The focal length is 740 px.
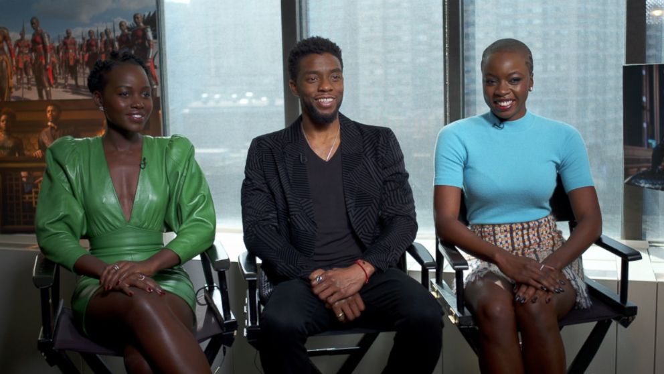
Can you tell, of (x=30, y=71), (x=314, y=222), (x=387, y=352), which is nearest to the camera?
(x=314, y=222)

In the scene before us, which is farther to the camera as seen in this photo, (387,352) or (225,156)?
(225,156)

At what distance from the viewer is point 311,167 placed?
281 cm

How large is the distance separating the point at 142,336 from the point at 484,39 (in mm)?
2295

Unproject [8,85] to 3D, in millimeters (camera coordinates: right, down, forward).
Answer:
(-1777, -557, 4039)

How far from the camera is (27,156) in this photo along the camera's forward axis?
159 inches

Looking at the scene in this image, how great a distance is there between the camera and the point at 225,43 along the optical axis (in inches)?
163

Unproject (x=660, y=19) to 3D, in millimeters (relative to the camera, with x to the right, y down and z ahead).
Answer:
(1508, -767, 3379)

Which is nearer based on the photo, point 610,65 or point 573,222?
point 573,222

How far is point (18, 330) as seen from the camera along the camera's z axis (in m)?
3.67

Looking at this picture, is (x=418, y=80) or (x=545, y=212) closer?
(x=545, y=212)

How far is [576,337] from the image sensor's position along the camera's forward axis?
3.18 m

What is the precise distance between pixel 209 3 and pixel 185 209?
1.76 m

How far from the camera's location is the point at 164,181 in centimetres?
279

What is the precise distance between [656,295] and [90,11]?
124 inches

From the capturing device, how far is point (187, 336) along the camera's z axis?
2.34m

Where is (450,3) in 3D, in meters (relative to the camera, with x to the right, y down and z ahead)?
(0.59, -0.92, 3.67)

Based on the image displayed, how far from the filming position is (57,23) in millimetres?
4000

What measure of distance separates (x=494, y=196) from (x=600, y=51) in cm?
127

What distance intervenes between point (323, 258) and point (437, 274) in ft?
1.62

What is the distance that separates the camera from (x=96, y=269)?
2.53 metres

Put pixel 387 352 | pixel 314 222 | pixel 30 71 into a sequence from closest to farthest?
pixel 314 222
pixel 387 352
pixel 30 71

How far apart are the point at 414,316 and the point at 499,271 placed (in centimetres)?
43
